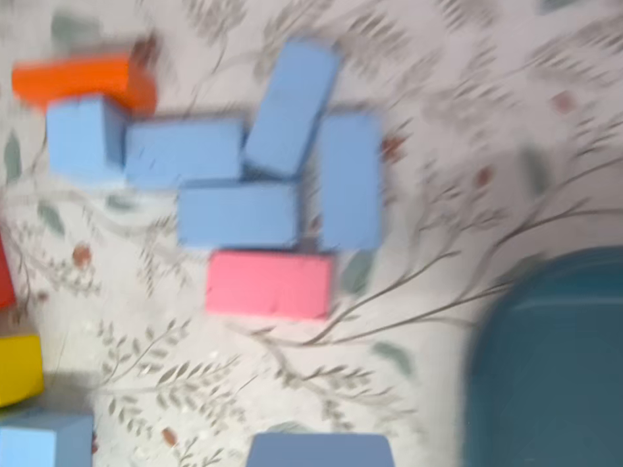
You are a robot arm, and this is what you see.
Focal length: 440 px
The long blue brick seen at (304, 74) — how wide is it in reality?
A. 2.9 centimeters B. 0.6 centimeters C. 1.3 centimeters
A
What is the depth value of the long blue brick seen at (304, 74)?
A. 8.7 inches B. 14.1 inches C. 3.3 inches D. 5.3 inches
A
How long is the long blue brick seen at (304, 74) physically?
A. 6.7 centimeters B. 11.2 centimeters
A
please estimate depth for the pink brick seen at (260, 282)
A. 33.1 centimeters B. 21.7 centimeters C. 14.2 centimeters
B
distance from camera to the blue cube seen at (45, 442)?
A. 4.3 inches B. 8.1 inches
B
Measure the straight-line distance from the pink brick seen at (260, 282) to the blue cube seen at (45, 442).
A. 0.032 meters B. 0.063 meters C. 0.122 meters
C
